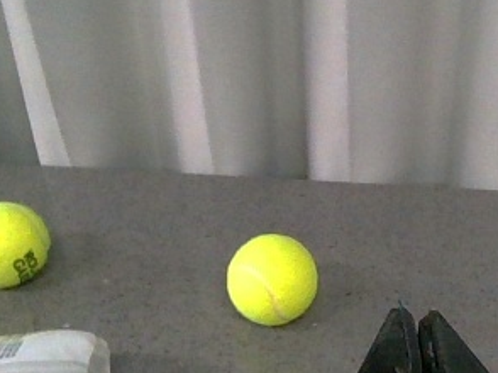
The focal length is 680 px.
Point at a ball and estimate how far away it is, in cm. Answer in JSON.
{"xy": [270, 272], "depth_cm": 48.7}
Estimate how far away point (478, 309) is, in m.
0.536
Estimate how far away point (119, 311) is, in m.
0.529
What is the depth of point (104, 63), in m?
0.687
